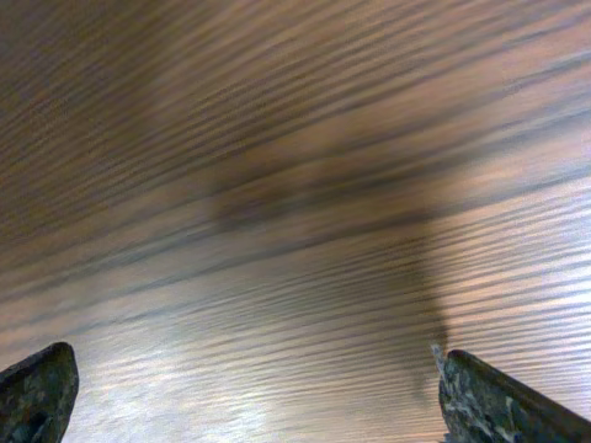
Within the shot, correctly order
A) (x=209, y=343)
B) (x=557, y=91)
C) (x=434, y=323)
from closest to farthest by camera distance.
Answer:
1. (x=557, y=91)
2. (x=434, y=323)
3. (x=209, y=343)

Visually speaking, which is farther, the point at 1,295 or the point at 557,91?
the point at 1,295

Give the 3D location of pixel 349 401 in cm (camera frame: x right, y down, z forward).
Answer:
(1.5, 5.2, 11.7)

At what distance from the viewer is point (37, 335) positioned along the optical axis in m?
0.145

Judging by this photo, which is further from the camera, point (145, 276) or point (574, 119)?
point (145, 276)

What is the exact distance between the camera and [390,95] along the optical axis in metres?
0.088

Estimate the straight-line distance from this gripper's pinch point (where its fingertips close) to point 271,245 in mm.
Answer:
31

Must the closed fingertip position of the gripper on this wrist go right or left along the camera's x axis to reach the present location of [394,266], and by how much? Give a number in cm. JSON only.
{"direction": "right", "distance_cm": 3.2}

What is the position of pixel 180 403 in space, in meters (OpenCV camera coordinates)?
(-0.040, 0.063, 0.136)

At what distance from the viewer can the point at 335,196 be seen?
9.8 cm

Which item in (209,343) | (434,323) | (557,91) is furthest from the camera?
(209,343)

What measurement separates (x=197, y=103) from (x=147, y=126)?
17 mm

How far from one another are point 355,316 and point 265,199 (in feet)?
0.128

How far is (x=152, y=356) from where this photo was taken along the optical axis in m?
0.132

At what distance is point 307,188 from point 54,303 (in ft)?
0.341

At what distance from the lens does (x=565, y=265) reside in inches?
3.56

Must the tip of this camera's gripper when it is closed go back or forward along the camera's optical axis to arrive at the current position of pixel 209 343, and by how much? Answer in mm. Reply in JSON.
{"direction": "forward", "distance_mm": 29}

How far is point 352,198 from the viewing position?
9.7 centimetres

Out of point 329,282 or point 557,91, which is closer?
point 557,91

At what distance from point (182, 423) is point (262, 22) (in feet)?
0.432

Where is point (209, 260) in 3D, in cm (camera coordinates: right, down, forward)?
(-2.5, 1.1, 11.4)

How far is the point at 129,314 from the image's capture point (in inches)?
5.07

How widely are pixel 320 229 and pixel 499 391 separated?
0.050 metres

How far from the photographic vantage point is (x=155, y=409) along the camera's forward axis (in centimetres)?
14.1

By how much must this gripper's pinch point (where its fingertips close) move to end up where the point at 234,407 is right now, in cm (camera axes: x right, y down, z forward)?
(-1.2, 2.7, 3.5)

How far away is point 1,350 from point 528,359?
186mm

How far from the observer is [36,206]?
4.90 inches
